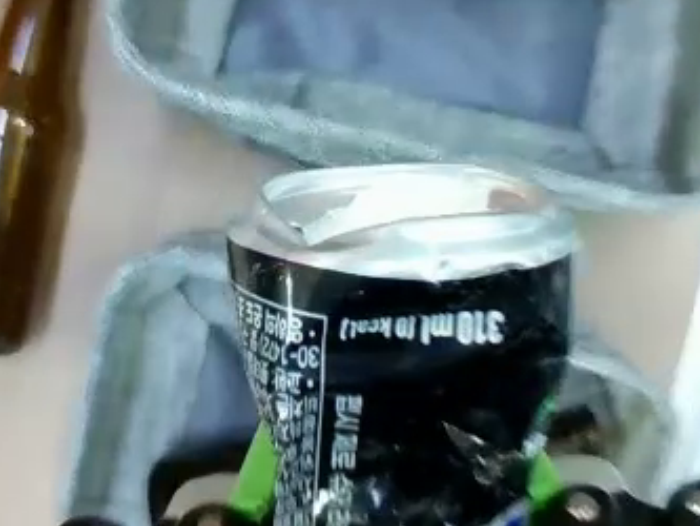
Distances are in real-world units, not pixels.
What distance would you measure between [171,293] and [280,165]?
75 mm

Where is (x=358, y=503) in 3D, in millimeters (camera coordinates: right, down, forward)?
(2, 34, 103)

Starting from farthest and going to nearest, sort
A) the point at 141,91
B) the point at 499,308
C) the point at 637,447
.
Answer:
the point at 141,91 → the point at 637,447 → the point at 499,308

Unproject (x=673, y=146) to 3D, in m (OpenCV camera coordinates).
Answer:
(0.131, -0.045, 0.286)

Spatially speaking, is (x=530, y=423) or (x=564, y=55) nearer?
(x=530, y=423)

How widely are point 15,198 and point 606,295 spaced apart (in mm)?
263

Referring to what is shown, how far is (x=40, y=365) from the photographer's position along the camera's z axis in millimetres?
348

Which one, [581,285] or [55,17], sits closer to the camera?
[55,17]

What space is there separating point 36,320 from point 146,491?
9.7 cm

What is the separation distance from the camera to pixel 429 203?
0.108m

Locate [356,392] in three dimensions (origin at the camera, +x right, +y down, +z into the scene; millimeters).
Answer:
(1, 17, 100)

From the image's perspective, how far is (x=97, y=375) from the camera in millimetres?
265

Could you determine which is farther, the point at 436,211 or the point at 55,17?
the point at 55,17

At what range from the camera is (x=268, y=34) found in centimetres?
31.8

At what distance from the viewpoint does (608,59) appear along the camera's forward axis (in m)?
0.315

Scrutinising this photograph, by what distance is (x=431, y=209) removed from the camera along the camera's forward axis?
0.107 meters

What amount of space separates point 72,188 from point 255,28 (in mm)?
113

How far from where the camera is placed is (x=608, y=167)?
31.1cm

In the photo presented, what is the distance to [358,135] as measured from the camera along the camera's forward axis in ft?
0.753

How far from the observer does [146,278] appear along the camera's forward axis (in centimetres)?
27.1

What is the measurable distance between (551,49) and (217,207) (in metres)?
0.164

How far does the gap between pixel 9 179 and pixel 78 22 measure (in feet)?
0.288

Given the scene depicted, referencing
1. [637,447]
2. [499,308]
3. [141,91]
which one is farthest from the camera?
[141,91]
